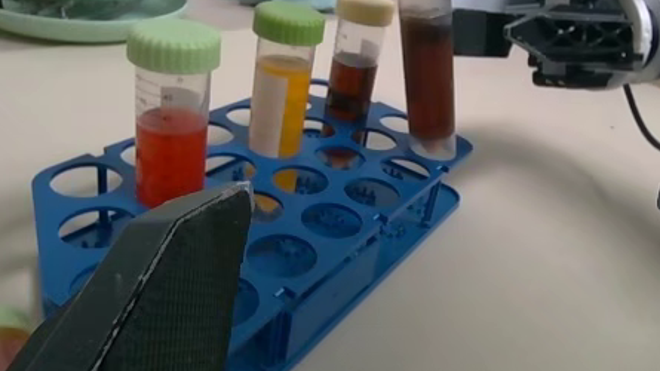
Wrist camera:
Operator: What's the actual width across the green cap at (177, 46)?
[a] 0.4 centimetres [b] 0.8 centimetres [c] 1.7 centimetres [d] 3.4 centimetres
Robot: [d]
